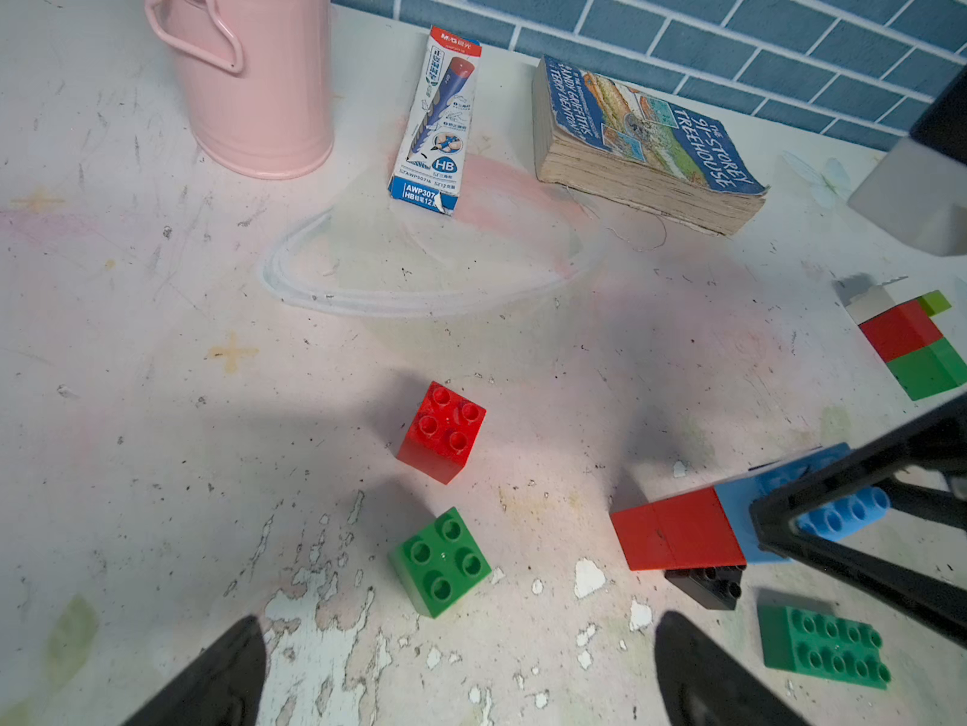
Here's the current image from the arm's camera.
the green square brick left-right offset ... 8 mm to the left.
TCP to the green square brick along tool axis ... 64 mm.
